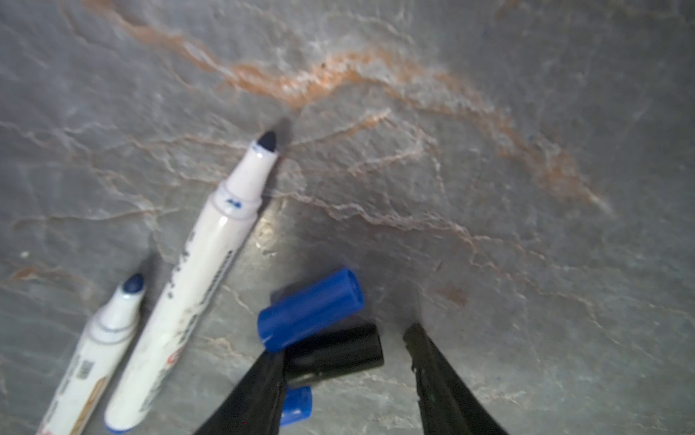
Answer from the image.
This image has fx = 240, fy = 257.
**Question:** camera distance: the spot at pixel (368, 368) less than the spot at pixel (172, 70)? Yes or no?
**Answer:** no

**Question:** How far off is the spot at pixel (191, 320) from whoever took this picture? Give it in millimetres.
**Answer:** 80 millimetres

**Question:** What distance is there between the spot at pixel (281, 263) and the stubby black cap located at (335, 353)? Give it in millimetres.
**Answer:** 36 millimetres

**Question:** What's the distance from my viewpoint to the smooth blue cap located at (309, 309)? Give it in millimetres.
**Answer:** 81 millimetres

